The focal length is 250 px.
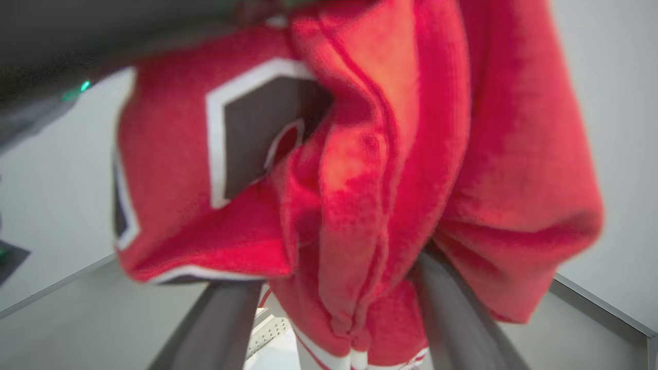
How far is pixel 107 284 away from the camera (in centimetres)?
55.1

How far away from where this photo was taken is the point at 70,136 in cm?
40.9

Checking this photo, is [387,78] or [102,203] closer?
[387,78]

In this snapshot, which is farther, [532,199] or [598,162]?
[598,162]

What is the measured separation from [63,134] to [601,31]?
867mm

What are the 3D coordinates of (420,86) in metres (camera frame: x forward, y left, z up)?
(0.061, -0.022, 0.023)

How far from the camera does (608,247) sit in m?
0.456

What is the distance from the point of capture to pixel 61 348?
1.471 ft

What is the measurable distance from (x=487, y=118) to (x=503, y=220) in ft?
0.094

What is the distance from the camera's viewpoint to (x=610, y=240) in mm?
450

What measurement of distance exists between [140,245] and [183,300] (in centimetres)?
59.5

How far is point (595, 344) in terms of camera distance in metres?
0.511

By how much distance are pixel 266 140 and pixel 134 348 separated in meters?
0.626

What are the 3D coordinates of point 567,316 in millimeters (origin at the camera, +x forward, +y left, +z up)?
(553, -547, -305)

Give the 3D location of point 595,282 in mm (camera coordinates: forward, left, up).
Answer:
(495, -549, -203)

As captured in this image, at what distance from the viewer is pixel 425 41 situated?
57 mm

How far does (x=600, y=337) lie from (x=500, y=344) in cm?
79.3

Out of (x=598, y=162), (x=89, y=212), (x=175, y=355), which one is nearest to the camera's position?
(x=175, y=355)

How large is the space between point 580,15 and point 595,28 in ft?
0.098

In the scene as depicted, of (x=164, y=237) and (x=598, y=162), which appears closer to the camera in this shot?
(x=164, y=237)

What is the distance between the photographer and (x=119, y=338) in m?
0.474

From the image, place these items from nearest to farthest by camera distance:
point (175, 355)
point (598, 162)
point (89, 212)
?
point (175, 355) < point (598, 162) < point (89, 212)

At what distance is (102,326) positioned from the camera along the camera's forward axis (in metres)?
0.488
